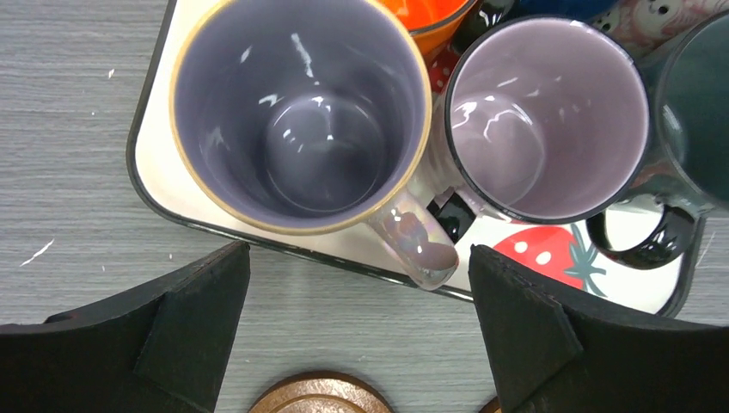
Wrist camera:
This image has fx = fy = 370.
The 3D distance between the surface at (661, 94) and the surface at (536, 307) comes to 13 centimetres.
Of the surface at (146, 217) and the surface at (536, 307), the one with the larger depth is the surface at (146, 217).
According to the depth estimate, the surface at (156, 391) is 8 centimetres from the camera.
